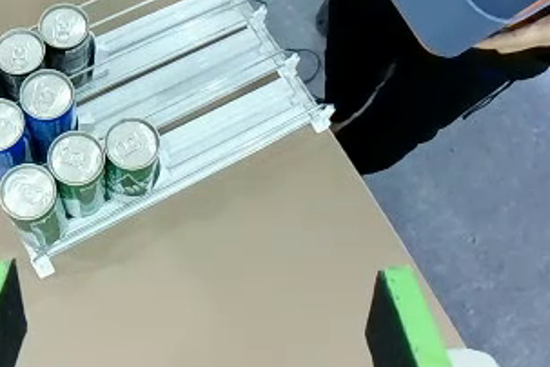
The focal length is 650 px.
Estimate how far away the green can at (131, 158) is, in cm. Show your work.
Actual size ≈ 4.8 cm
Opposite edges: (106, 158), (158, 158)
Size in the image = 158 - 106 = 52 px
Depth = focal length · actual size / size in the image = 650 · 4.8 / 52 = 60.0 cm
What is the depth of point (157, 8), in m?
0.816
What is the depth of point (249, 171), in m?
0.739
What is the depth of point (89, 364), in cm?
63.8
